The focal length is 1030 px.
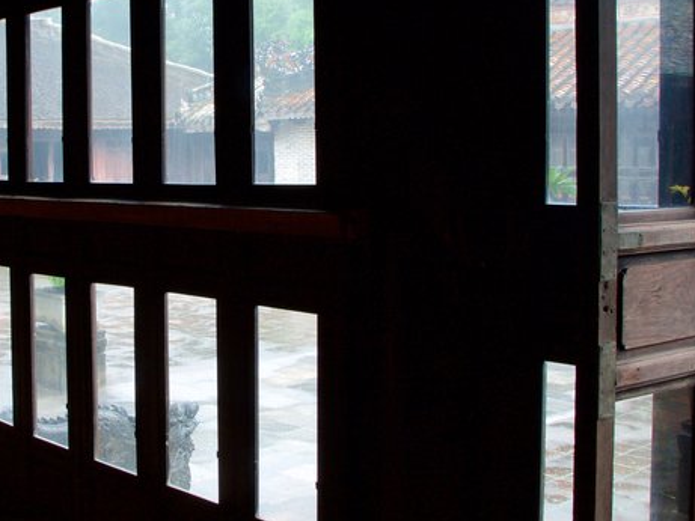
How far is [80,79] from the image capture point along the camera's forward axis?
4.37 metres

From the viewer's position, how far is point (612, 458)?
2.85 meters

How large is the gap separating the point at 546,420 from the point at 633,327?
13.4 inches

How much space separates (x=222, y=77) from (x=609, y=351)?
1.72 m

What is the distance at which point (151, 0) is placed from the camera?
4021 mm

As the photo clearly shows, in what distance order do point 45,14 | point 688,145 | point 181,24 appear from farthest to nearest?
1. point 45,14
2. point 181,24
3. point 688,145

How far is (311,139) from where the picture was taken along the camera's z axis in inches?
139

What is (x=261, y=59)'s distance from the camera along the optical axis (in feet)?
12.0

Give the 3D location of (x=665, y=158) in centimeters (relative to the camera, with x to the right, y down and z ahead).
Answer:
(90, -29, 310)

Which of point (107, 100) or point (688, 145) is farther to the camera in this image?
point (107, 100)

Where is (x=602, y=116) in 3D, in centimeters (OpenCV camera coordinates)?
(64, -37, 274)

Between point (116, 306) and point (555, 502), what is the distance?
7.05ft

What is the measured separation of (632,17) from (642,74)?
0.18 metres

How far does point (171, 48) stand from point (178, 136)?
0.35m

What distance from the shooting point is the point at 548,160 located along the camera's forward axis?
112 inches

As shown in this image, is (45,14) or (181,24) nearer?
(181,24)

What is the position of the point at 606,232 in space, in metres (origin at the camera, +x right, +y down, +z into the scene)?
(0.65, -0.07, 2.74)

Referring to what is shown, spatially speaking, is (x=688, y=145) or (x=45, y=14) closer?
(x=688, y=145)

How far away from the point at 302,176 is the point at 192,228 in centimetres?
52

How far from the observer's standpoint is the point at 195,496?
397 centimetres

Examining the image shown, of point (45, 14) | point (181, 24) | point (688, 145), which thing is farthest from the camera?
point (45, 14)

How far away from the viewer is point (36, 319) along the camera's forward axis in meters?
4.87

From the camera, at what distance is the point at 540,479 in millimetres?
2869
